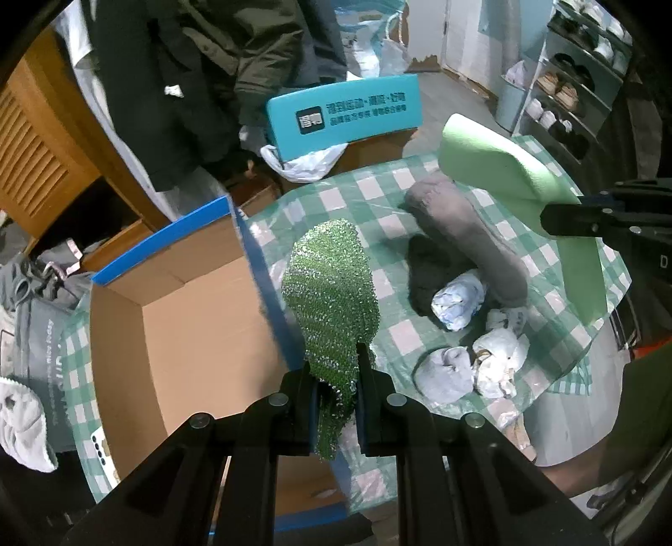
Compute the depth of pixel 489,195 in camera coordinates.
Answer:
0.360m
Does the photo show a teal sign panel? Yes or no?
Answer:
yes
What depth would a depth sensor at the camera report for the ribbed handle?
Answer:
No ribbed handle in view, so I can't say.
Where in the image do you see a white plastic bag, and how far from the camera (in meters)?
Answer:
307,162, 0.473m
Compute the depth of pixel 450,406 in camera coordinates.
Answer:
0.236m
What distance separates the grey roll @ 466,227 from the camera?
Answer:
0.269m
